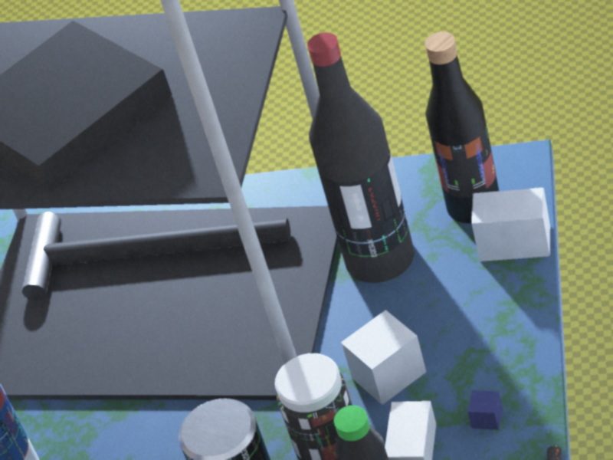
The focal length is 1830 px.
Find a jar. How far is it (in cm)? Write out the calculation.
Location: (311, 404)
Edges: (283, 419), (349, 397)
Span in the image = √((349 - 283)² + (419 - 397)²) = 70 px
Actual span ≈ 6.4 cm
Depth = focal length · actual span / span in the image = 1830 · 6.4 / 70 = 167.3 cm
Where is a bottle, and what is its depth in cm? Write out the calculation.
Location: (457, 131)
Edges: (429, 133), (485, 121)
Span in the image = √((485 - 429)² + (133 - 121)²) = 57 px
Actual span ≈ 5.9 cm
Depth = focal length · actual span / span in the image = 1830 · 5.9 / 57 = 189.4 cm
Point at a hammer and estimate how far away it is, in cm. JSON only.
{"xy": [129, 246], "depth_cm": 200.4}
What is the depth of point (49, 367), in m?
1.933
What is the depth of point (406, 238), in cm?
191.4
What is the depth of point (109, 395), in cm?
188.9
